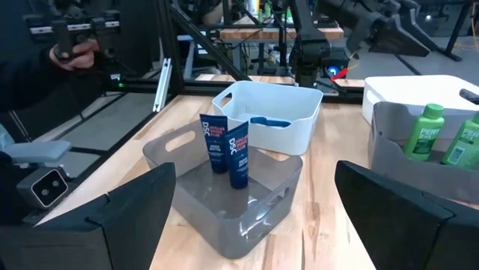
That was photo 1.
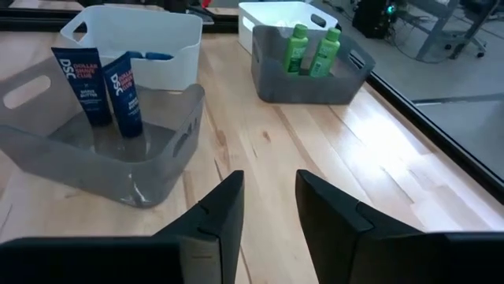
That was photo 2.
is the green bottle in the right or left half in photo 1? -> right
